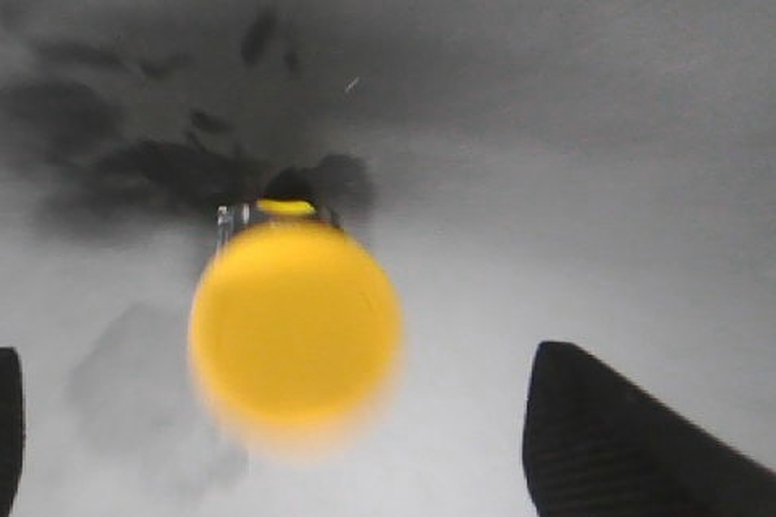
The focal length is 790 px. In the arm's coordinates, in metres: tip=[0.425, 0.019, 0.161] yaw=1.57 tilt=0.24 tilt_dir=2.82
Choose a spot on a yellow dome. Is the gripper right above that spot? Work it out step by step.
Yellow dome: pixel (296, 315)
Spot straight below the gripper: (273, 380)
Offset right in the image ≈ 0.003 m
Offset up in the image ≈ 0.010 m
Image right, in the arm's axes = (cos(yaw), sin(yaw)) = (cos(1.57), sin(1.57)) = (0.001, 1.000)
Image up, in the arm's axes = (-sin(yaw), cos(yaw)) = (-1.000, 0.001)
Move = offset right × image right + offset up × image up = 0.003 × (0.001, 1.000) + 0.010 × (-1.000, 0.001) = (-0.010, 0.003) m
Target = tip + move = (0.425, 0.019) + (-0.010, 0.003) = (0.415, 0.022) m
Length of the move = √((-0.010)² + 0.003²) = 0.010 m
Lined up (within 0.02 m)? 0.010 < 0.02, so yes
